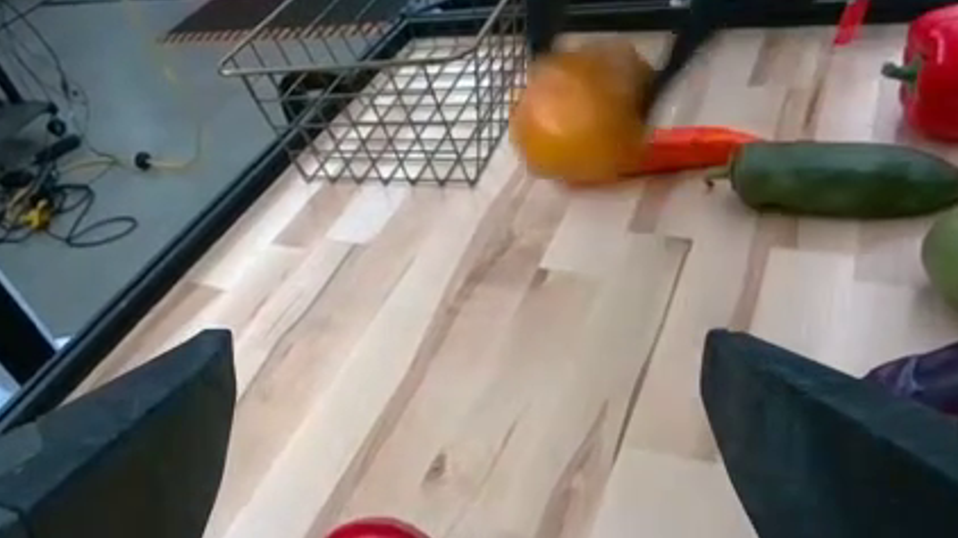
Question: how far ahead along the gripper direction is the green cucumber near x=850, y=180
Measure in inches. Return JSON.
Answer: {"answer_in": 12.3}

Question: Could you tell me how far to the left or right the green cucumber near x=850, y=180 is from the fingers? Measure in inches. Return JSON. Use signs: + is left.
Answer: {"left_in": -9.7}

